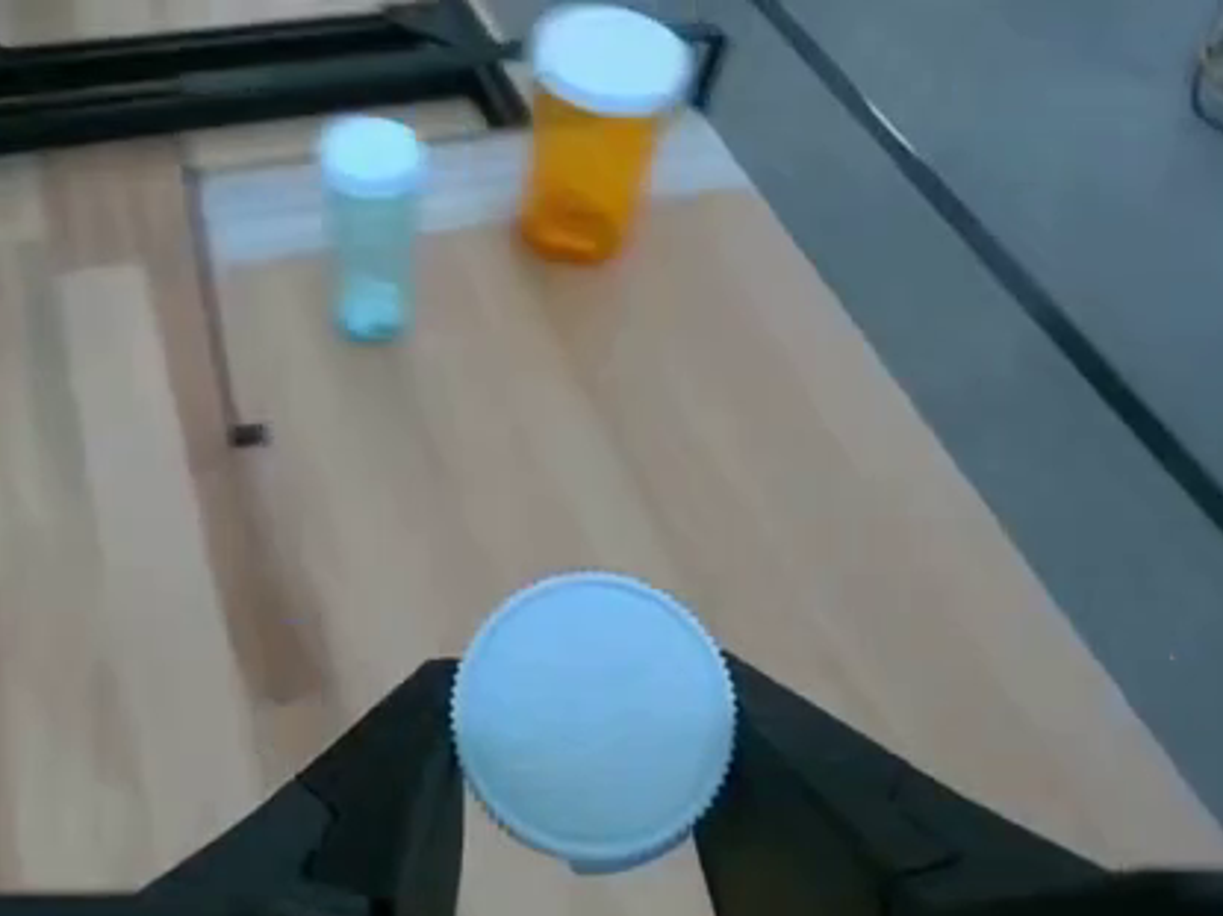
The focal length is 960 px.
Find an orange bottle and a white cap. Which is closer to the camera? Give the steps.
Orange bottle: pixel (611, 57), depth ~ 27.4 cm
White cap: pixel (590, 702), depth ~ 8.6 cm
Depths: 8.6 < 27.4
Closer to the camera: white cap
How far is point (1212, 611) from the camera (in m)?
1.461
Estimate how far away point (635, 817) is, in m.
0.083
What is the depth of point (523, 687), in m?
0.087
